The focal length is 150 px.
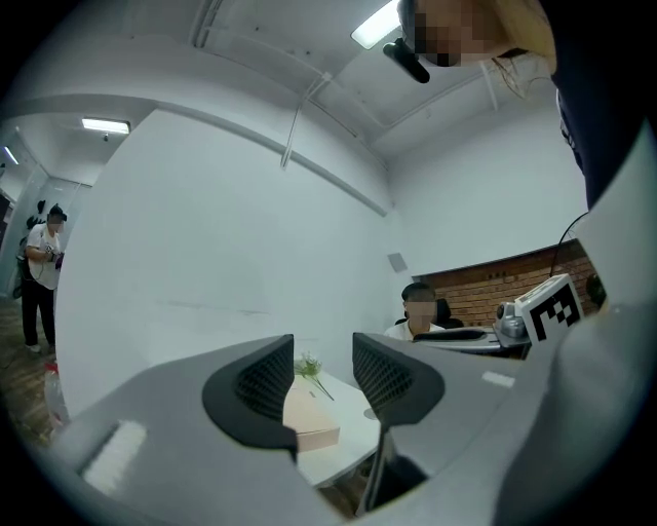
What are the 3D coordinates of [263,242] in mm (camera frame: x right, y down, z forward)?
(-330, -88, 789)

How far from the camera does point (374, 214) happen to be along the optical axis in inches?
63.75

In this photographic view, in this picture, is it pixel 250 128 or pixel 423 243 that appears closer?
pixel 250 128

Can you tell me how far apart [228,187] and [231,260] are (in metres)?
0.404

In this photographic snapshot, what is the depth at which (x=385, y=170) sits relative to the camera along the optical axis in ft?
6.677

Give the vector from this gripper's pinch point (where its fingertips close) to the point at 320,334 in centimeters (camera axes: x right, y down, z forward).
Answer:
(-3.6, 39.9, 77.0)

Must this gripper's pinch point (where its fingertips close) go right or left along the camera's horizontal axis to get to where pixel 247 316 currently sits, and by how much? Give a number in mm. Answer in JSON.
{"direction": "left", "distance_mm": 371}

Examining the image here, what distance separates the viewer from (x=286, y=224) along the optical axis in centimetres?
90.5

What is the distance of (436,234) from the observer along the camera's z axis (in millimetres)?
1382

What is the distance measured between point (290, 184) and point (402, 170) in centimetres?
175.7

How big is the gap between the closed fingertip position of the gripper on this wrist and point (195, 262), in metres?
0.735

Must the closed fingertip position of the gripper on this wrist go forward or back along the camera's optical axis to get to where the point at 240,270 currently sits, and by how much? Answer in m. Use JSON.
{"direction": "forward", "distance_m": 0.577}

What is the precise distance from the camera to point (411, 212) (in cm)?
165.8

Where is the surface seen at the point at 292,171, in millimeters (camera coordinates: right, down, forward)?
(-241, -640, 1021)

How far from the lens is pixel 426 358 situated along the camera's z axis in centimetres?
5.7

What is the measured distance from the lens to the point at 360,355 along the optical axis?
0.092 m

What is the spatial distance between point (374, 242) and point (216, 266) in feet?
4.309

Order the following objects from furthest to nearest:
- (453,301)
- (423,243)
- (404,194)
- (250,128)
(404,194)
(423,243)
(453,301)
(250,128)

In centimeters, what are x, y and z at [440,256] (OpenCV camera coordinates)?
(113.1, -3.1, 131.4)

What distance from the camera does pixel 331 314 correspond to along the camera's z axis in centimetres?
96.0

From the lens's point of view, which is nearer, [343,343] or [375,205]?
[343,343]

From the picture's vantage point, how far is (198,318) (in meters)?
0.525

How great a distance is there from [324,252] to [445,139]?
7.262 feet

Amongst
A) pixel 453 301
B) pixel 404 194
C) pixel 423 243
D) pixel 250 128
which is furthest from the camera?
pixel 404 194

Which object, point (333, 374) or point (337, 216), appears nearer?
point (333, 374)

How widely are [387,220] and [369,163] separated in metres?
0.773

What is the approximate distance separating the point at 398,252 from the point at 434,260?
0.375m
